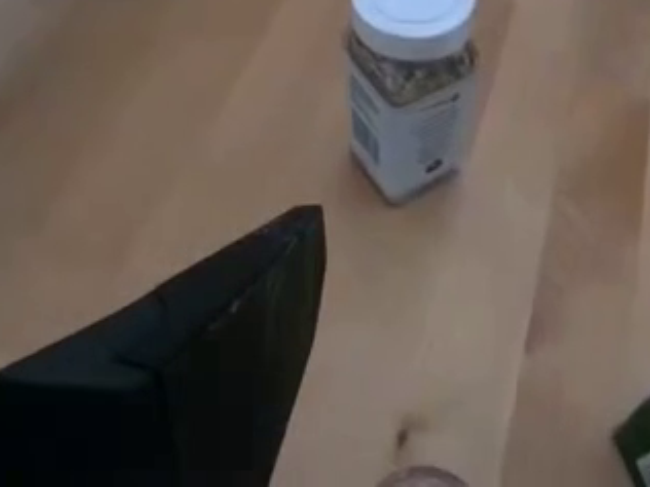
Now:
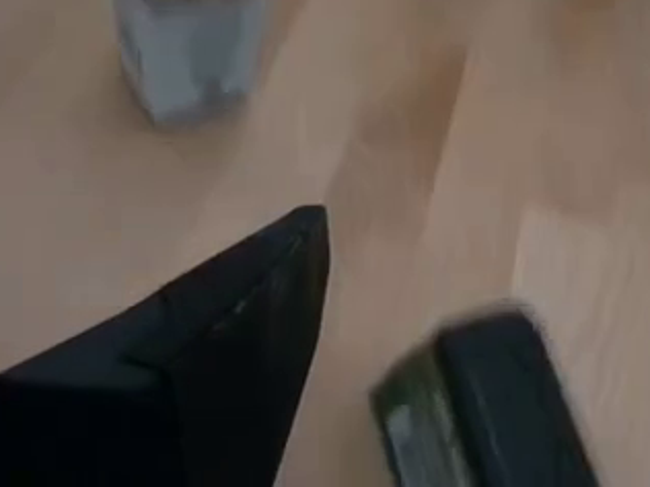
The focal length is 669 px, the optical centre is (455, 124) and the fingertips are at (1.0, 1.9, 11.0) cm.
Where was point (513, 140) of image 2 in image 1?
out of view
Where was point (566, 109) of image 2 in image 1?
out of view
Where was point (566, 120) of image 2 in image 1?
out of view
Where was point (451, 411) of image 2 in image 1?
out of view
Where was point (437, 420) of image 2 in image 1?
out of view
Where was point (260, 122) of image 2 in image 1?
[471, 192]
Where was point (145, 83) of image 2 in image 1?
[379, 168]
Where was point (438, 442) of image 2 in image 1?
out of view
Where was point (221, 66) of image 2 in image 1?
[442, 149]
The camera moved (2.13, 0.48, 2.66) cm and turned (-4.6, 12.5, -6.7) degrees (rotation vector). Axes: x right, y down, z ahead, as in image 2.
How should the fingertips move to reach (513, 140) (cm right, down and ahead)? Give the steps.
Same point in image 1: out of view, so can't triangulate
Depth by eye ≈ 33.1 cm
Right of the camera = (x - centre x) * depth / focal length = (513 - 455) * 33.1 / 669 = 2.9 cm
Down from the camera = (y - centre y) * depth / focal length = (140 - 124) * 33.1 / 669 = 0.8 cm
From the fingertips = (right, down, depth) - fingertips = (2.9, 0.8, 33.1) - (1.0, 1.9, 11.0) = (1.9, -1.1, 22.1) cm
Is that point where the fingertips would close? no
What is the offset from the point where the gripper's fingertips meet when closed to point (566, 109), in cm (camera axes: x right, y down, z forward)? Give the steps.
Same point in image 1: out of view, so can't triangulate
Depth by eye ≈ 35.2 cm
Right of the camera = (x - centre x) * depth / focal length = (566 - 455) * 35.2 / 669 = 5.8 cm
Down from the camera = (y - centre y) * depth / focal length = (109 - 124) * 35.2 / 669 = -0.8 cm
From the fingertips = (right, down, depth) - fingertips = (5.8, -0.8, 35.2) - (1.0, 1.9, 11.0) = (4.8, -2.7, 24.2) cm
Is that point where the fingertips would close? no
